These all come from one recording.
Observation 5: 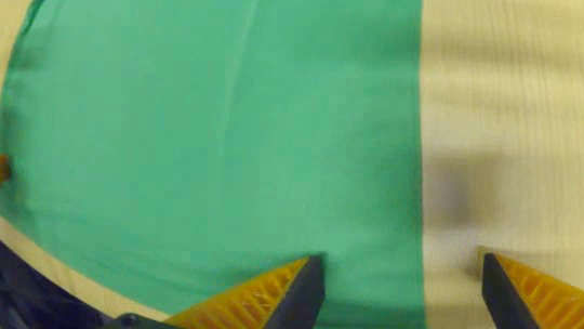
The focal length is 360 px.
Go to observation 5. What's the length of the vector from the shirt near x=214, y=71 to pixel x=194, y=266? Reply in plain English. About 0.120 m apart.
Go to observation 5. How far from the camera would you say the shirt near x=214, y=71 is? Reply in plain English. Roughly 0.184 m.
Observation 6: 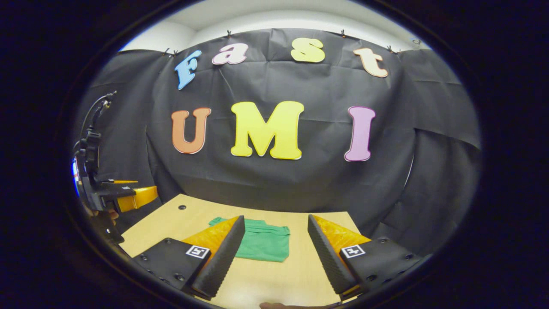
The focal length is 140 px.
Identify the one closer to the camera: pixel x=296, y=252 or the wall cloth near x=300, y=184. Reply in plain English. Pretty sure it's pixel x=296, y=252.
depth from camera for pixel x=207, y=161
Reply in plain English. Approximately 0.718 m.
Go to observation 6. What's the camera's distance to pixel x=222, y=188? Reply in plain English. That's 0.734 m.
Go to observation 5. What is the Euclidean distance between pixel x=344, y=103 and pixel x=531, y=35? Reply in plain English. 0.105 m
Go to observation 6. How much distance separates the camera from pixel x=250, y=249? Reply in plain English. It's 0.438 m away.
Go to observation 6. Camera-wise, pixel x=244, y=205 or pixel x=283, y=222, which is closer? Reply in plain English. Pixel x=283, y=222 is nearer the lens.
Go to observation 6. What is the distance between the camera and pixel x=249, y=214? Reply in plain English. The depth is 0.711 m.
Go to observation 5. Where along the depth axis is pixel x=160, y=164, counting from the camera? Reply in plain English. It's 0.190 m away.
